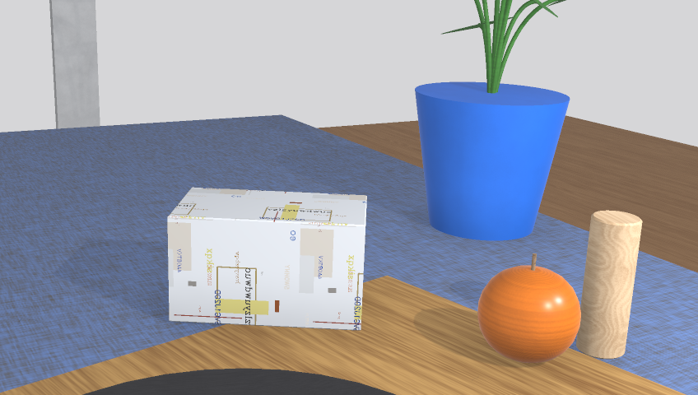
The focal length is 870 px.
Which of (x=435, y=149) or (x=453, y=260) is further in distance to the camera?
(x=435, y=149)

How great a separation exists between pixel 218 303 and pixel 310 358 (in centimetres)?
7.8

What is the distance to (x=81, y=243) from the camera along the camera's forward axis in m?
0.715

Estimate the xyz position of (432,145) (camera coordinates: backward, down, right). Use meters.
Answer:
(-0.758, -0.046, 0.073)

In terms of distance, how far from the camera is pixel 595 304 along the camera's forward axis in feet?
1.752

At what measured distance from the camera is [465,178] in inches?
29.33

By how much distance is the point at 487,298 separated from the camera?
0.519 m

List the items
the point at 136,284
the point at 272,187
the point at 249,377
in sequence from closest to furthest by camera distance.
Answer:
1. the point at 249,377
2. the point at 136,284
3. the point at 272,187

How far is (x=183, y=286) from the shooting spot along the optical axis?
560 millimetres

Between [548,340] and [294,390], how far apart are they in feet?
0.503

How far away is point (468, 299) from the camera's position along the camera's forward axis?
629mm

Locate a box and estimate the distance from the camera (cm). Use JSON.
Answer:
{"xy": [267, 258], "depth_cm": 55.3}

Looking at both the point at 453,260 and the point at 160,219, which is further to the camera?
the point at 160,219

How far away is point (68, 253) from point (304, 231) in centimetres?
24.1

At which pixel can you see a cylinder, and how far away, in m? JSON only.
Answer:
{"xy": [608, 283], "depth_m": 0.527}

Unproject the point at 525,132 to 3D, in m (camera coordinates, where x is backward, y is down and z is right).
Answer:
(-0.725, -0.054, 0.148)

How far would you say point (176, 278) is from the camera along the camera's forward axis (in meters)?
0.559

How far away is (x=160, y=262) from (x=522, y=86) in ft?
1.240

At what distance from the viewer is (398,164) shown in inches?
40.80
